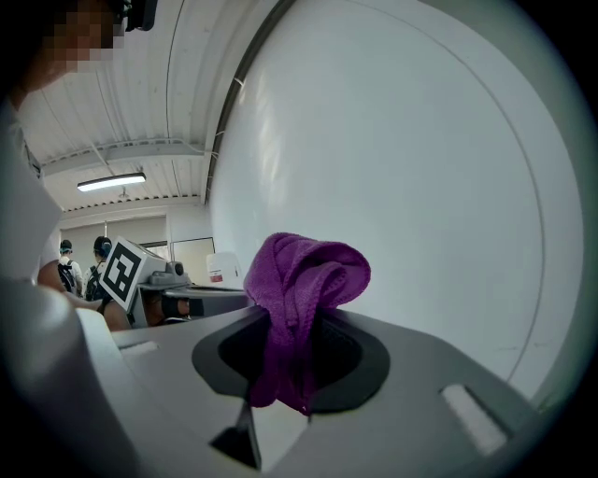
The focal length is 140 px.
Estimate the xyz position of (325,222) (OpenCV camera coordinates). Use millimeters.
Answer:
(73, -39, 381)

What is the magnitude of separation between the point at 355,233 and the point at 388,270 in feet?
0.353

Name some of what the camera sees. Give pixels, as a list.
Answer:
- cloth [304,270]

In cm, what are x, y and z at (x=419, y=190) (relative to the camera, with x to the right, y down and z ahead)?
(21.2, -8.1, 19.9)

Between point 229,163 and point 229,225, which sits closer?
point 229,163

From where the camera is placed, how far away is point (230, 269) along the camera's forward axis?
1.245m

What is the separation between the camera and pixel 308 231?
0.437 metres

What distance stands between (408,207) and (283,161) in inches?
17.66

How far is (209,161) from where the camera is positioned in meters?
1.818

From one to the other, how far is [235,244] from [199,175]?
7.546ft

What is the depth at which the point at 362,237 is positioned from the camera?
0.987ft

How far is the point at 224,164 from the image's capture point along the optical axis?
138.0 cm

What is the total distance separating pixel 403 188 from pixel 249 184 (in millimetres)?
789

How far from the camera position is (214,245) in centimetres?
311.4

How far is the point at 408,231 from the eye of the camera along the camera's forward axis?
22.3 centimetres

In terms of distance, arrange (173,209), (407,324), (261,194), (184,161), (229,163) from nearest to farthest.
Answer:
(407,324), (261,194), (229,163), (184,161), (173,209)

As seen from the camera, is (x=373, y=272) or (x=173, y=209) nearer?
(x=373, y=272)

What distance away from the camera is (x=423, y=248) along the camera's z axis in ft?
0.670
